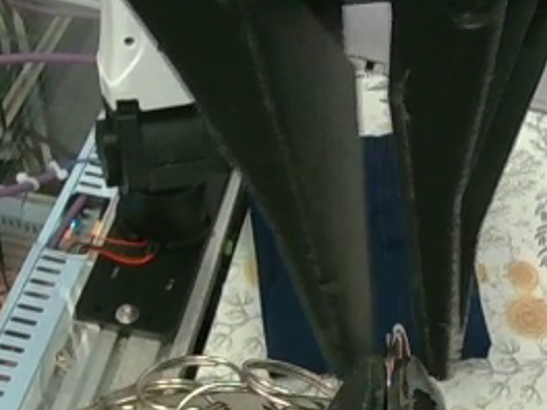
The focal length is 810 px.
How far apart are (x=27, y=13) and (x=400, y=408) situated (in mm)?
762

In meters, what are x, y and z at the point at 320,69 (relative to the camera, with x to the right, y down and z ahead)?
(0.008, -0.023, 0.141)

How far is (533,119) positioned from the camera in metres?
0.76

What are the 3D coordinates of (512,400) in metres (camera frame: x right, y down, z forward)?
(0.172, 0.141, 0.558)

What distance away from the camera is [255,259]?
0.62 m

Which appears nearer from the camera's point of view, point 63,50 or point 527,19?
point 527,19

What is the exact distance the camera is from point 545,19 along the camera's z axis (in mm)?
157

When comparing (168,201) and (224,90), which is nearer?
(224,90)

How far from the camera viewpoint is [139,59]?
0.48m

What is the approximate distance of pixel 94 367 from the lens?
555 millimetres

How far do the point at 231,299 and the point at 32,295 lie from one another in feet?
0.45

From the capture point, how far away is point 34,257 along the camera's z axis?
609 mm

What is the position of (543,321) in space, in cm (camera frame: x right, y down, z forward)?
(21.0, 9.0, 60.5)

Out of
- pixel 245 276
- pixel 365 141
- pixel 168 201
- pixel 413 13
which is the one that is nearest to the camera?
pixel 413 13

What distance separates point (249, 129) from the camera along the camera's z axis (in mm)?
128

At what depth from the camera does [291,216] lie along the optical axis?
138 mm

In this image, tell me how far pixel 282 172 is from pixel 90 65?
0.65 m

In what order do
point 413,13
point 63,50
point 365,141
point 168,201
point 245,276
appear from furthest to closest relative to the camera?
point 63,50, point 365,141, point 245,276, point 168,201, point 413,13

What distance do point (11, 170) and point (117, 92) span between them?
0.713 ft

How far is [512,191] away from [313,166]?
1.944ft

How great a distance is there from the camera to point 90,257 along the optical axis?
0.61 metres

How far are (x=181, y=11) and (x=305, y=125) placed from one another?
2.8cm

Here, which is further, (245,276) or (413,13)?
(245,276)
